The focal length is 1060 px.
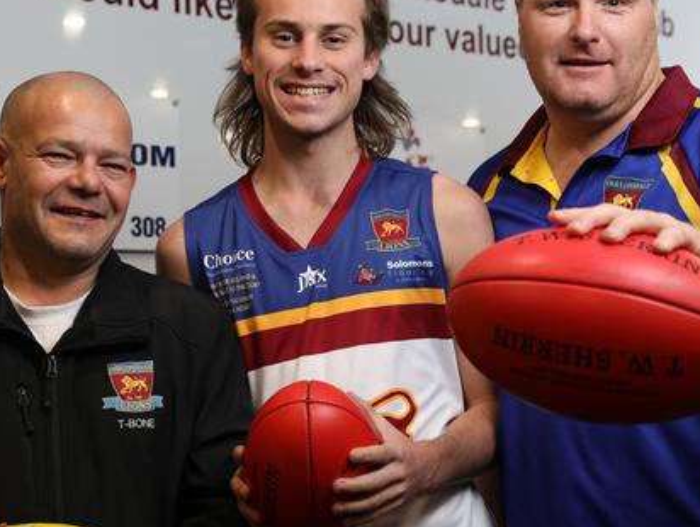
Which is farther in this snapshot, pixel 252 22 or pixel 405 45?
pixel 405 45

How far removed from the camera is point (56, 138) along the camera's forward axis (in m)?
1.57

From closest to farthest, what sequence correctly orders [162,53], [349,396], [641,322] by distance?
1. [641,322]
2. [349,396]
3. [162,53]

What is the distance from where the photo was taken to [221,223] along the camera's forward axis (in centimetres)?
177

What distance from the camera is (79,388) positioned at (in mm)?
1507

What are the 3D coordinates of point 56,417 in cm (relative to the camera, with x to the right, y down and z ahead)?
(-41, 22, 148)

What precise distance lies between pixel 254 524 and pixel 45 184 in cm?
58

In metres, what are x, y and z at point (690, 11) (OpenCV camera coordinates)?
(1.24, -0.92, 3.94)

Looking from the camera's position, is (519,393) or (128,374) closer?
(519,393)

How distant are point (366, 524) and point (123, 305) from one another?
48 centimetres

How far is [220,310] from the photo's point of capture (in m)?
1.66

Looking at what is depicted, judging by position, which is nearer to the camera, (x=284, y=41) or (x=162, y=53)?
(x=284, y=41)

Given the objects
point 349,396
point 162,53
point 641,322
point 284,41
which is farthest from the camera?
point 162,53

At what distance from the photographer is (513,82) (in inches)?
139

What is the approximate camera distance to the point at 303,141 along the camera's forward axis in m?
1.76

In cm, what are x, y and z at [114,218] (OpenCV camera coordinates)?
(-36, -7, 161)

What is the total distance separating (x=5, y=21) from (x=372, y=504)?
1810 mm

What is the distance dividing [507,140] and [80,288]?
2.13m

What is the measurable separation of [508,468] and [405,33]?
193 centimetres

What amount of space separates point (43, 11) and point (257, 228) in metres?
1.33

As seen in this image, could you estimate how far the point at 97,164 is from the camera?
159 centimetres

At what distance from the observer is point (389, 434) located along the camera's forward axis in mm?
1465

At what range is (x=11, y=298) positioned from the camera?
158cm
